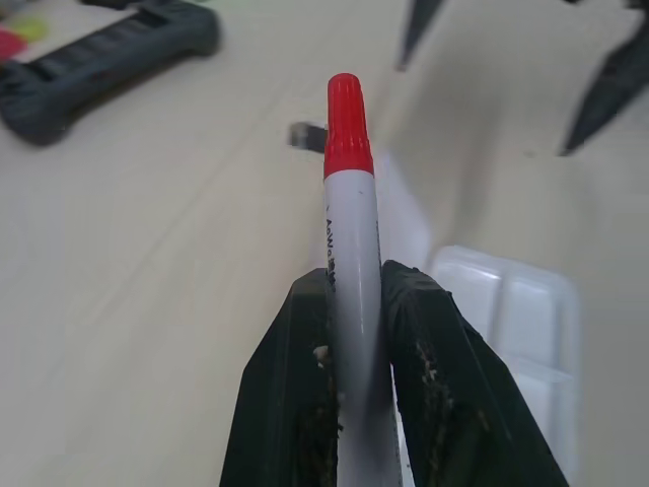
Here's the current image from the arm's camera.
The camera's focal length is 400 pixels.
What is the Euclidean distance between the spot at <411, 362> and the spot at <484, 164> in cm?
Around 28.8 centimetres, point to point.
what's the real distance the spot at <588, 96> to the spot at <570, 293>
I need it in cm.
About 14.4 centimetres.
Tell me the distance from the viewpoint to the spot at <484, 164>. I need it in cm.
Roughly 31.9 centimetres.
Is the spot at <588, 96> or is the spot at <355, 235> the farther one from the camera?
The spot at <588, 96> is farther.
